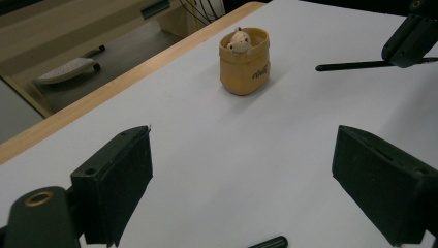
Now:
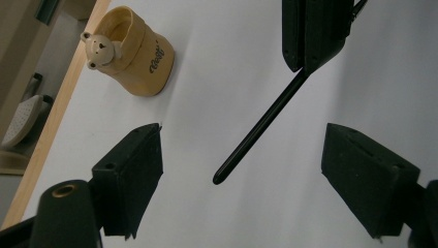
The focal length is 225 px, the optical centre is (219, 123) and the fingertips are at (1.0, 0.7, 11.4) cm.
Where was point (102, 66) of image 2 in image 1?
[231, 52]
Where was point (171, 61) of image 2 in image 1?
[264, 82]
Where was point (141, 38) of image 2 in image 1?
[263, 53]
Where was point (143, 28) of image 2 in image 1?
[267, 49]
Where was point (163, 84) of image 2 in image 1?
[250, 92]
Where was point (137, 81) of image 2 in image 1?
[238, 78]
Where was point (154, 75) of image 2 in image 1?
[250, 82]
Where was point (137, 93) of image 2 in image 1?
[229, 86]
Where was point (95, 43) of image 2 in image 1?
[243, 36]
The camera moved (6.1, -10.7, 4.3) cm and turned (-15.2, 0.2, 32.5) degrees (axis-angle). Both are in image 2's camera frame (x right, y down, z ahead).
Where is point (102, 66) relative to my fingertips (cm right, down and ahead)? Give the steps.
Match in image 1: (231, 52)
Lens distortion: small
Corrected for the turn = (231, 52) rotated by (15.2, -0.2, -32.5) degrees = (168, -12)
Parallax in y = -12 − 66 = -78 px
Pixels from centre = -12 − 123 = -135 px
Depth = (focal length × move down − pixels from centre × move ahead) ÷ parallax = (225 × (-10.7) − (-135) × 4.3) ÷ (-78) = (-2407.5 − (-580.5)) ÷ (-78) = -1827 ÷ (-78) = 23.4 cm
Right of the camera = (x − centre x) × depth ÷ focal length = (102 − 219) × 23.4 ÷ 225 = -12.2 cm
Down from the camera = (y − centre y) × depth ÷ focal length = (66 − 123) × 23.4 ÷ 225 = -5.9 cm
Offset = (right, down, depth) − fingertips = (-12.2, -5.9, 23.4) − (1.0, 0.7, 11.4) = (-13.2, -6.6, 12.0) cm
Between the fingers? no
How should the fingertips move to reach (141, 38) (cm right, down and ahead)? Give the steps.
Match in image 1: (263, 53)
Lens distortion: small
Corrected for the turn = (263, 53) rotated by (15.2, -0.2, -32.5) degrees = (199, -32)
Parallax in y = -32 − 38 = -70 px
Pixels from centre = -32 − 123 = -155 px
Depth = (focal length × move down − pixels from centre × move ahead) ÷ parallax = (225 × (-10.7) − (-155) × 4.3) ÷ (-70) = (-2407.5 − (-666.5)) ÷ (-70) = -1741 ÷ (-70) = 24.9 cm
Right of the camera = (x − centre x) × depth ÷ focal length = (141 − 219) × 24.9 ÷ 225 = -8.6 cm
Down from the camera = (y − centre y) × depth ÷ focal length = (38 − 123) × 24.9 ÷ 225 = -9.4 cm
Offset = (right, down, depth) − fingertips = (-8.6, -9.4, 24.9) − (1.0, 0.7, 11.4) = (-9.6, -10.1, 13.5) cm
Between the fingers? no
